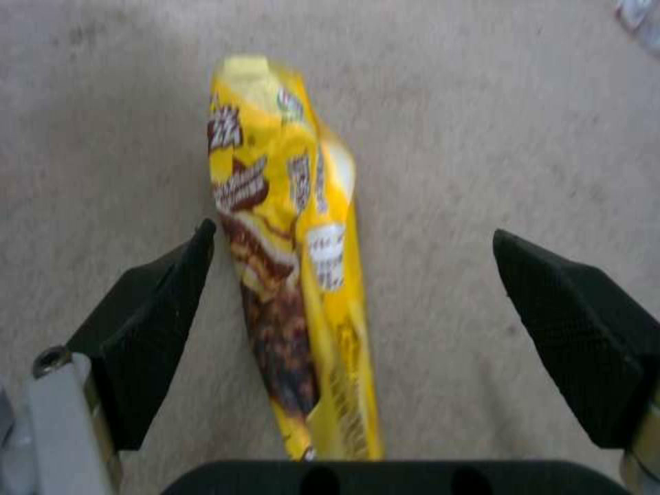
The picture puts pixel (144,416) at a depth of 8 centimeters.
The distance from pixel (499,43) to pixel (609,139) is 11 centimeters.
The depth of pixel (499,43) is 29 centimeters.
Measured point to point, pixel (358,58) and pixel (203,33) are 12 centimeters apart.
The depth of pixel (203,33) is 26 centimeters.
